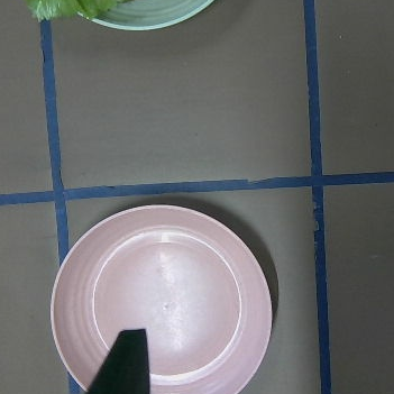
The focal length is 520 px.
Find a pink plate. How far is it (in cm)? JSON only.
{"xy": [161, 307], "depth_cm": 49.9}
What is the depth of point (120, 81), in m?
0.487
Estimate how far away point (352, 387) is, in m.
0.504
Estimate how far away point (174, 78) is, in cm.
48.6
